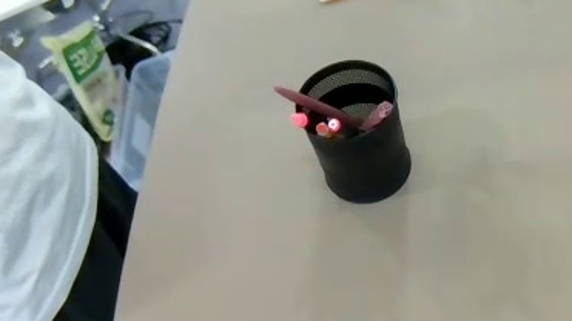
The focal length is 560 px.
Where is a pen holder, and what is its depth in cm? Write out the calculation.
Location: (363, 162)
Edge pixels: (341, 61), (370, 200)
Apparent span = sqrt((370 - 341)**2 + (200 - 61)**2) = 142 px
Physical span ~ 12.4 cm
Distance = focal length * physical span / apparent span = 560 * 12.4 / 142 = 48.9 cm
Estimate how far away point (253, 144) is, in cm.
56.4
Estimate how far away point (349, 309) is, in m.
0.46
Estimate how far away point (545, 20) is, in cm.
57.8
